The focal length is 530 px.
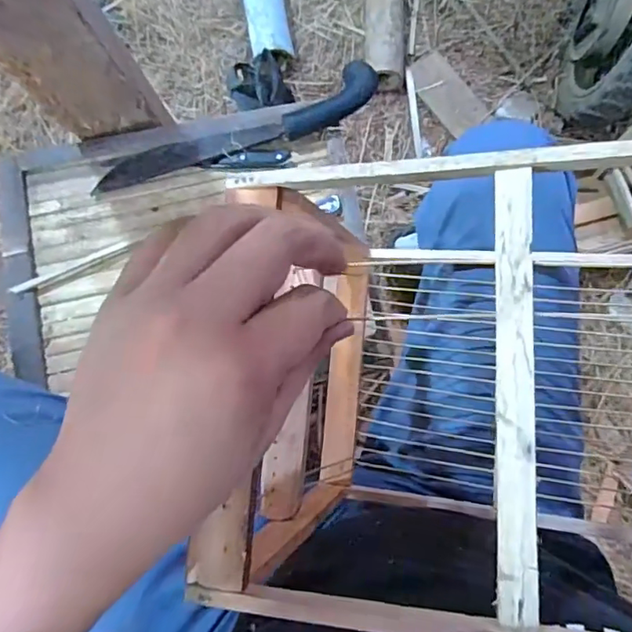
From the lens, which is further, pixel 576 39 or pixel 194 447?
pixel 576 39

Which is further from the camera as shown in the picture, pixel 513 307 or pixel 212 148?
pixel 212 148

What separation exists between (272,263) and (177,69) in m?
1.035

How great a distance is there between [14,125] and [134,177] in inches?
22.22

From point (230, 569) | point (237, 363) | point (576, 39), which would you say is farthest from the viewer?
point (576, 39)

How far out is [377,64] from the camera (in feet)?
3.330

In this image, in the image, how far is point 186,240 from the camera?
214 mm

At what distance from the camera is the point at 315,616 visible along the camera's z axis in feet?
0.837

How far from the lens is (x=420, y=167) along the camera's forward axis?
250 mm

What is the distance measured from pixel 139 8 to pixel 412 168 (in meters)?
1.089

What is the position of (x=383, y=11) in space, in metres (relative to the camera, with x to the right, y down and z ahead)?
(0.135, -0.604, 1.005)

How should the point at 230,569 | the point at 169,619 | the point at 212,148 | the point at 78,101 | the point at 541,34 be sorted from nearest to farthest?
the point at 230,569 < the point at 169,619 < the point at 78,101 < the point at 212,148 < the point at 541,34

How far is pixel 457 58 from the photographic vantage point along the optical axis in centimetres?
105.6

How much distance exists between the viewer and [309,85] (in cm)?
105.0

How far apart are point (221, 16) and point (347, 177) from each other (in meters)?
1.038

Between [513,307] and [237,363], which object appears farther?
[513,307]

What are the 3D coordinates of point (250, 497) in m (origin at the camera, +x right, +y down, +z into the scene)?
(-0.030, 0.086, 0.266)

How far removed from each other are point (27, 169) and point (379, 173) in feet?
1.799

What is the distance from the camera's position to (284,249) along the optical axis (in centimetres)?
20.9

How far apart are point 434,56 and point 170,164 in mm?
688

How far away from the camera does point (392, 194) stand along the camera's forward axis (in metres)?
0.993

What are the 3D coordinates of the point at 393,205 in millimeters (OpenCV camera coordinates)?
(147, -210, 979)

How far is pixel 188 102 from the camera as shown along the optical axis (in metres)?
1.069
